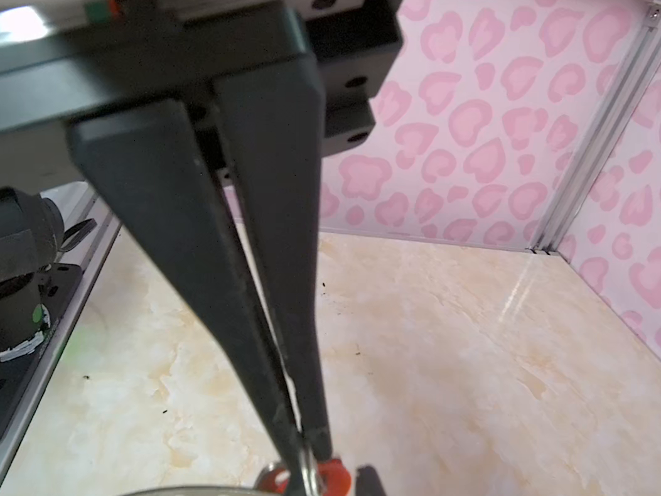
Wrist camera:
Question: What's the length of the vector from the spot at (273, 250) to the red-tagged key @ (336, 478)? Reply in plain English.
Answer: Best guess: 2.3 inches.

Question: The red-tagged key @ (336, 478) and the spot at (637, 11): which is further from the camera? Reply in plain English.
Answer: I'd go with the spot at (637, 11).

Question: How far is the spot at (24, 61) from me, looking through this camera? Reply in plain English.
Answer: Maybe 2.8 inches.

